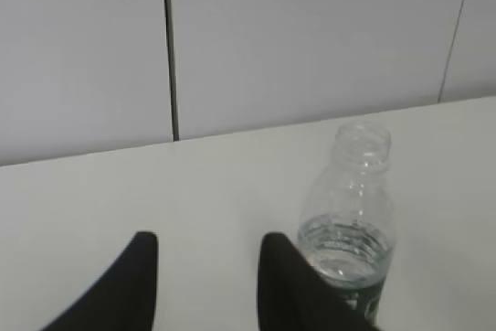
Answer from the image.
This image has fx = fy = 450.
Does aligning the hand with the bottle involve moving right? yes
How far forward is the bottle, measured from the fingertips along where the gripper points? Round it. 5 inches
